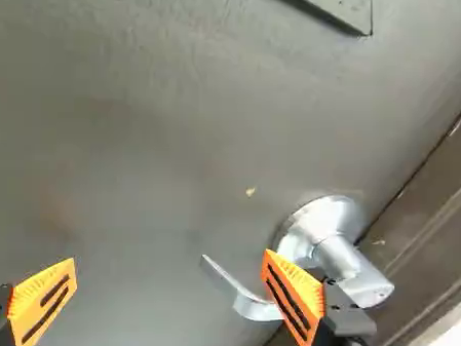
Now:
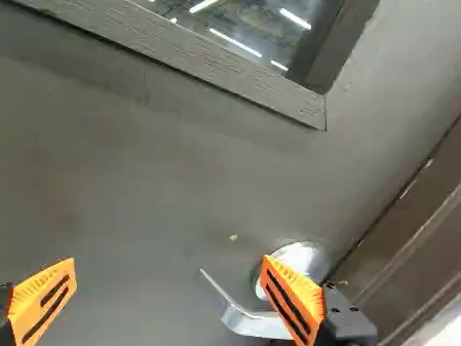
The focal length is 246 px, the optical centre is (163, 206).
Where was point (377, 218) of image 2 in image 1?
[420, 164]
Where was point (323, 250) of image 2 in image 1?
[358, 203]
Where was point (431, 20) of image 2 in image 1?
out of view
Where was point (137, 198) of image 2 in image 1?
[124, 141]
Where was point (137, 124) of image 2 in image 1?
[114, 26]
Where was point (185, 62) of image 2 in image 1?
out of view
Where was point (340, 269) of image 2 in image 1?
[376, 226]
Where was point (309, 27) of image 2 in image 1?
out of view
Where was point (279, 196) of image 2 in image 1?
[307, 136]
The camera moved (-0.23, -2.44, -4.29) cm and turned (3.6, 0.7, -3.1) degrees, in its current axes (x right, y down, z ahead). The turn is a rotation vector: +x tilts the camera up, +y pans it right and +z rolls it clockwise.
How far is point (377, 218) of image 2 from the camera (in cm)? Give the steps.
In image 1: (420, 164)
Lens distortion: too large to triangulate
Depth ≈ 26.0 cm
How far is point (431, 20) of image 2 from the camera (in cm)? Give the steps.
In image 1: out of view, so can't triangulate
Depth ≈ 16.4 cm
